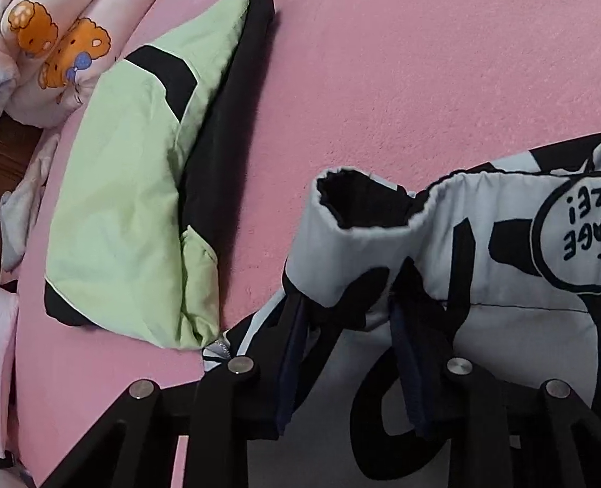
* **distance between the spot at pixel column 407, row 95 and the spot at pixel column 586, row 7 (cm):** 11.7
* **distance between the spot at pixel column 526, row 187 and the spot at pixel column 529, row 468 (cm):** 8.0
* **distance between the spot at pixel column 309, row 258 and the spot at pixel column 554, row 214 (cm):** 7.5
* **the spot at pixel column 529, row 468 distance from viewpoint (cm):** 4.9
